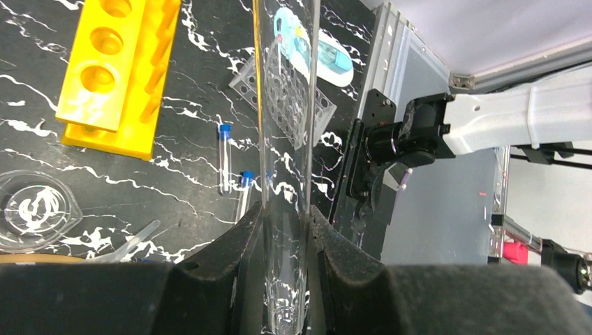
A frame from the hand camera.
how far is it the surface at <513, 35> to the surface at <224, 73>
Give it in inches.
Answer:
Roughly 22.1 inches.
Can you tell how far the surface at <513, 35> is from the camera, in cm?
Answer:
Roughly 57.0 centimetres.
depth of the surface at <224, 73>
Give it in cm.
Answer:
Close to 37.7 centimetres.
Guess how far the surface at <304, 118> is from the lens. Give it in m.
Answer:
Close to 0.103 metres.
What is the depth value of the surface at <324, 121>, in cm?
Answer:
Roughly 44.7 centimetres.
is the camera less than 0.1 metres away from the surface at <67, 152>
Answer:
No
